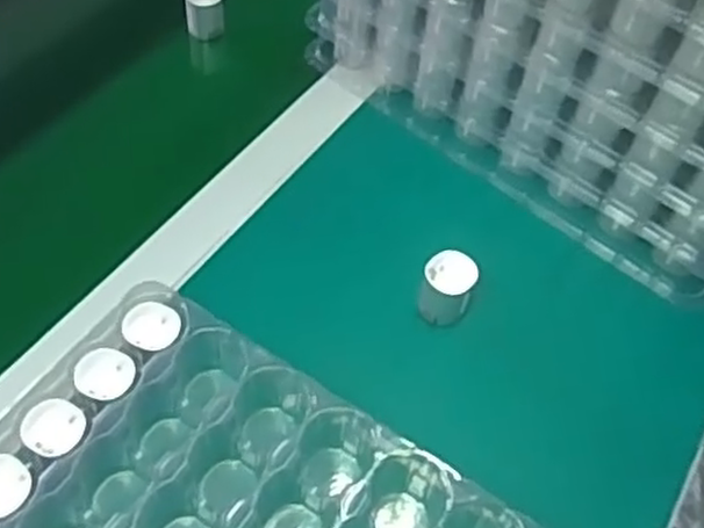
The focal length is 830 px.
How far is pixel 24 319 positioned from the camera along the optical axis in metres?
0.658

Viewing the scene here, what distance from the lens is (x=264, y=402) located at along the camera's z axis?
45.5 cm

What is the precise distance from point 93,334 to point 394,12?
297 mm

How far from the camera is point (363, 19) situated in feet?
1.959

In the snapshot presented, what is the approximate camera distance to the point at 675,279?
537mm

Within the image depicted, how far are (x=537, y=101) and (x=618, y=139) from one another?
5.6cm

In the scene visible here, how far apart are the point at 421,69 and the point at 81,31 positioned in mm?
1057

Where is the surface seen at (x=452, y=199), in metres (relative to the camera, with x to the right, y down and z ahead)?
(0.069, -0.046, 0.570)

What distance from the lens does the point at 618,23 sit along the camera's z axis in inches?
17.70

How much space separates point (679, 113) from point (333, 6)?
0.263 m

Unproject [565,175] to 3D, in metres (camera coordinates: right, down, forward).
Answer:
(0.139, -0.059, 0.545)

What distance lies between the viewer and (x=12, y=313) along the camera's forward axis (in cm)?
65.3

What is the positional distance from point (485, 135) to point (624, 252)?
4.72 inches

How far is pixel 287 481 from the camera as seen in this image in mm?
405

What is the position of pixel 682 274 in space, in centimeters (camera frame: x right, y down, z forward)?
(20.8, 0.5, 53.5)

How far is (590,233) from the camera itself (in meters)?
0.555

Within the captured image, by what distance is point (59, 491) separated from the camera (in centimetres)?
39.1
